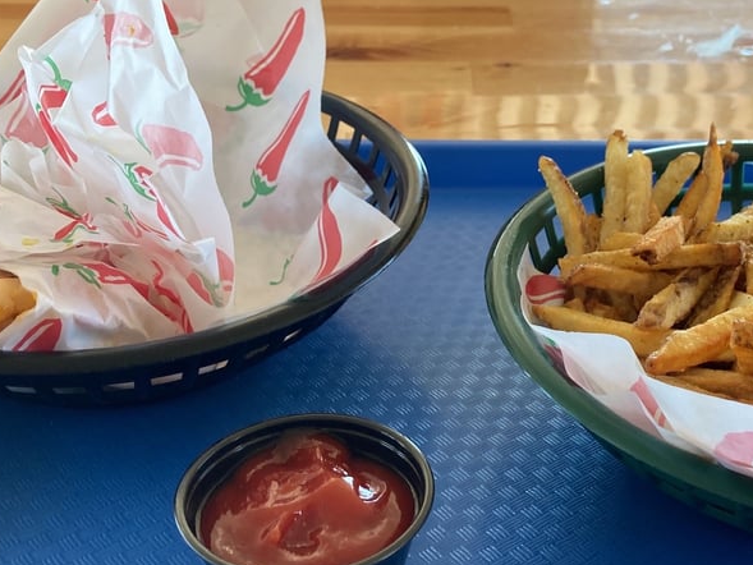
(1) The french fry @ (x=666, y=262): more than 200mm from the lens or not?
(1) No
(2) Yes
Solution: 2
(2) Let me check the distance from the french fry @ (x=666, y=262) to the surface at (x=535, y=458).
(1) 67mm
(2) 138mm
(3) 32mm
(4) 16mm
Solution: 1
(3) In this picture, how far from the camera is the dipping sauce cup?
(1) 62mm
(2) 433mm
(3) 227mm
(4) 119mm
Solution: 2
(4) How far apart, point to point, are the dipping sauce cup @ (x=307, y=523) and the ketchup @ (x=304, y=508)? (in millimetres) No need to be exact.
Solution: 4mm
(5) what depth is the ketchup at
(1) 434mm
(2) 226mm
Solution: 1
